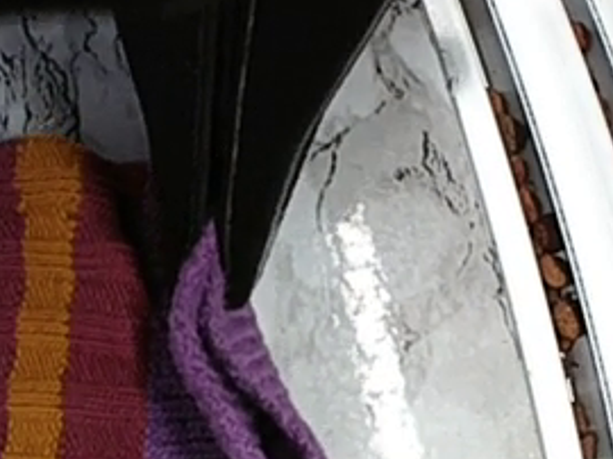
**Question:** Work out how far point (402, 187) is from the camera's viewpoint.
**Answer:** about 15.2 centimeters

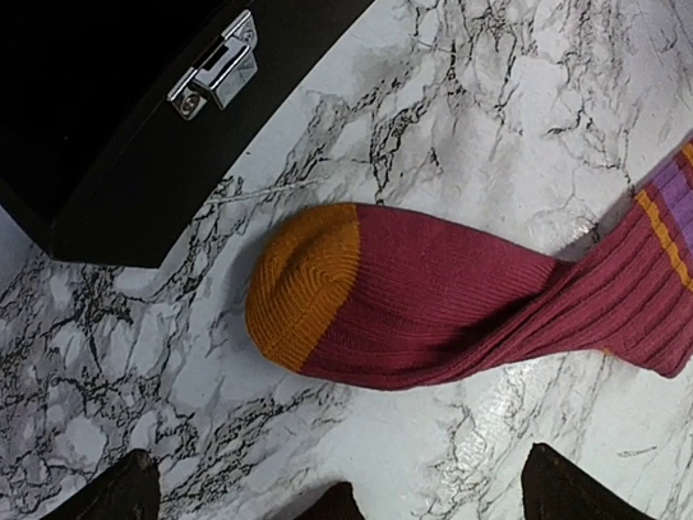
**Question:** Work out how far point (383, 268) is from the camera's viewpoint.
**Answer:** about 15.0 centimeters

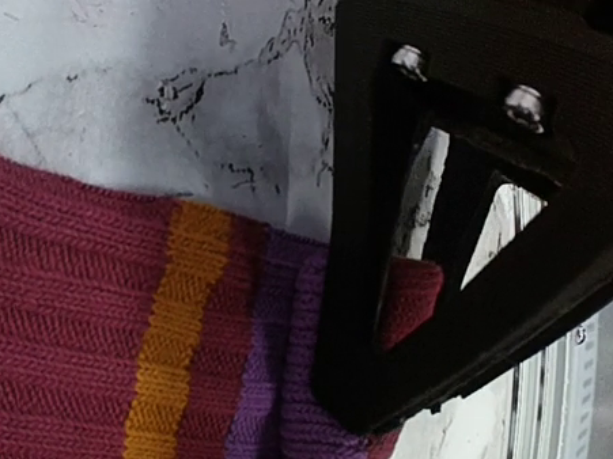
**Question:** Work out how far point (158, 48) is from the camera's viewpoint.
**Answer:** about 8.4 centimeters

